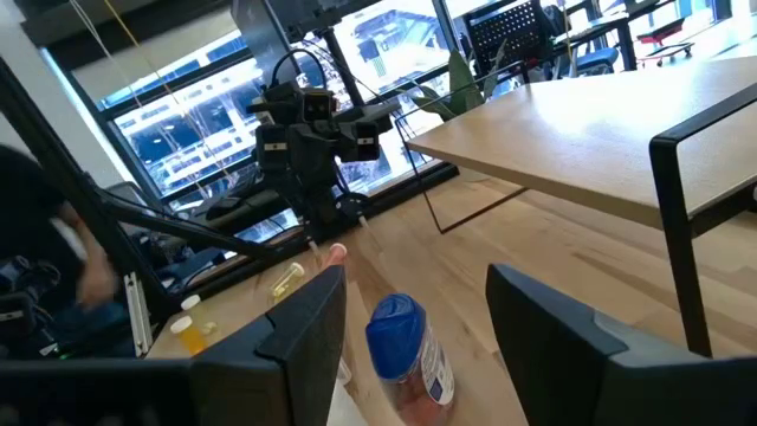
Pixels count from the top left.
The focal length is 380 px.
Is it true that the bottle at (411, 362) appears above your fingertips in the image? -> no
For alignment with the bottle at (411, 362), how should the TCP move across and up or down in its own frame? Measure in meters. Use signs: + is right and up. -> 0.01, -0.13
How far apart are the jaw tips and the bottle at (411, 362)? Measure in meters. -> 0.17
